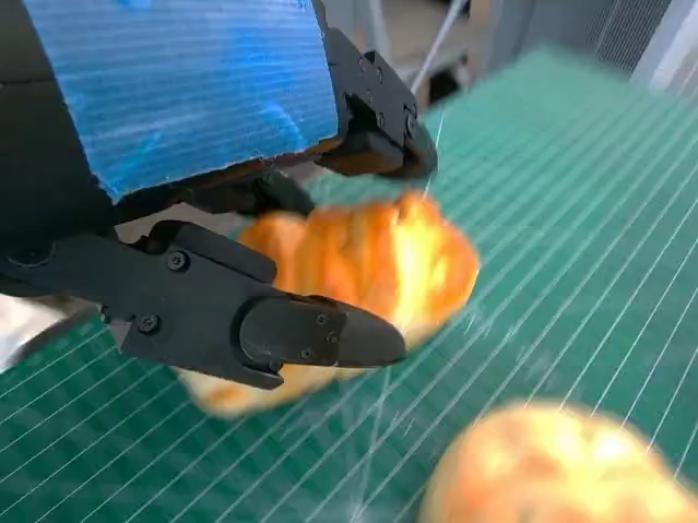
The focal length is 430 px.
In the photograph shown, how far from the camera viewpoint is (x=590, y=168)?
0.796 feet

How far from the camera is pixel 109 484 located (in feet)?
0.435

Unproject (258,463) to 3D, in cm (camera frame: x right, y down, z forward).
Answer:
(-2.9, 6.6, 13.8)

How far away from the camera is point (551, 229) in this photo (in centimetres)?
21.1

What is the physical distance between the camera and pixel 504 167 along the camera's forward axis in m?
0.242

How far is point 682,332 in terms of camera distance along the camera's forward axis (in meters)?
0.175

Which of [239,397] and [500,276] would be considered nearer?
[239,397]

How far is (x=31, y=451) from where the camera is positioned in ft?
0.453

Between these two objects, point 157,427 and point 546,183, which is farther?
point 546,183

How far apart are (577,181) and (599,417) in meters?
0.135

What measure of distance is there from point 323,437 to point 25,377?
11.1cm

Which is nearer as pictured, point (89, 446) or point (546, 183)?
point (89, 446)

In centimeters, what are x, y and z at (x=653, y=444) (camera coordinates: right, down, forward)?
(10.5, 6.3, 14.6)

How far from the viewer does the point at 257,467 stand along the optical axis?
5.41 inches

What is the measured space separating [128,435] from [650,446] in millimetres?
178

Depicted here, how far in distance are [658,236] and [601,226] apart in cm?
2.7

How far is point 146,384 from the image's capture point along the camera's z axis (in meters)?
0.154

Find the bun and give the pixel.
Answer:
(546, 470)
